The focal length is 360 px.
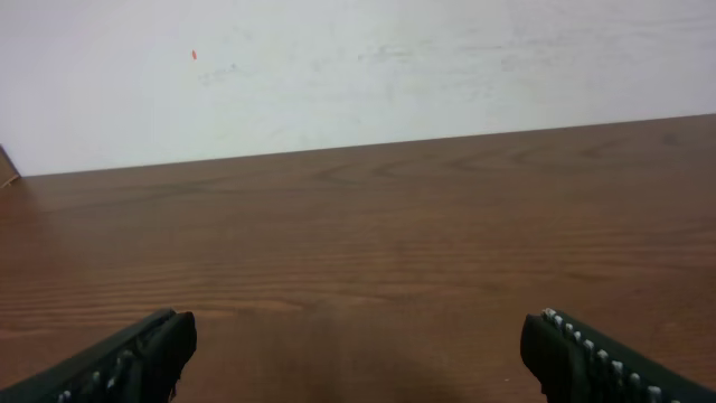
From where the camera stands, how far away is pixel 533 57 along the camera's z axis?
1.822ft

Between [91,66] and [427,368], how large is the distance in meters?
0.614

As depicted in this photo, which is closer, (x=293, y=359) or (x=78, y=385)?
(x=78, y=385)

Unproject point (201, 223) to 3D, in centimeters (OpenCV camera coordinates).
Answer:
(-19.7, 2.6, 45.0)

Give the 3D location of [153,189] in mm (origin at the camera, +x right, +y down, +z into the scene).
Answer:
(-308, -19, 538)

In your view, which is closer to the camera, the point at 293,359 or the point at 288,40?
the point at 293,359

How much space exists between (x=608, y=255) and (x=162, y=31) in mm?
621

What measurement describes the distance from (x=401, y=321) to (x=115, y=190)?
48.6 centimetres

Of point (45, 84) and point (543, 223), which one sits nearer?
point (543, 223)

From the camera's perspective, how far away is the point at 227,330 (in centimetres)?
30.5

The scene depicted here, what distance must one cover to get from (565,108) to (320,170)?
418 millimetres

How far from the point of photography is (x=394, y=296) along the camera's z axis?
1.065ft

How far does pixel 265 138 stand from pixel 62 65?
30.7cm

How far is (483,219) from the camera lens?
41.2 centimetres

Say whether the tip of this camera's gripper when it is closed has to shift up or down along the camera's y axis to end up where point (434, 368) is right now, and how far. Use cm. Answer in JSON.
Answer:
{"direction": "down", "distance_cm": 8.7}

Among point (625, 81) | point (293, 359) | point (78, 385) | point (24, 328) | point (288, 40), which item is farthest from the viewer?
point (625, 81)

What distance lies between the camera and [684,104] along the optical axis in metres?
0.610

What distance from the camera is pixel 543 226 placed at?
1.293ft

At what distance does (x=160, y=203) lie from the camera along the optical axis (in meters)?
0.503

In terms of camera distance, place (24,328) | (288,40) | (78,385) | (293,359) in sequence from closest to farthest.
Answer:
(78,385), (293,359), (24,328), (288,40)

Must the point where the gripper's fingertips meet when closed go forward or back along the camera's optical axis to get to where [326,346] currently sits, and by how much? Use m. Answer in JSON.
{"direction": "forward", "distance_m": 0.190}

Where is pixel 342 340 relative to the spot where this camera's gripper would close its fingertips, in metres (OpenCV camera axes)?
(-0.013, 0.077, 0.194)

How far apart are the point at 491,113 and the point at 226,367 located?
529mm

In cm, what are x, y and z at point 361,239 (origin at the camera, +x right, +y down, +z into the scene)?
(0.1, 4.0, 39.9)

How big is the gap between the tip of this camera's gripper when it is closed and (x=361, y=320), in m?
0.219

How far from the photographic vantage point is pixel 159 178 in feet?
1.874

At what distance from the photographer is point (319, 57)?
1.775 ft
